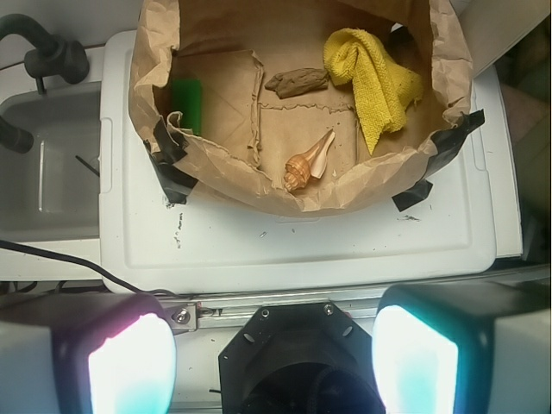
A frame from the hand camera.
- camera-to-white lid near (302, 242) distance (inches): 11.2
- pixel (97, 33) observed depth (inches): 12.3
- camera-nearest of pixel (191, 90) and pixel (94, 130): pixel (191, 90)
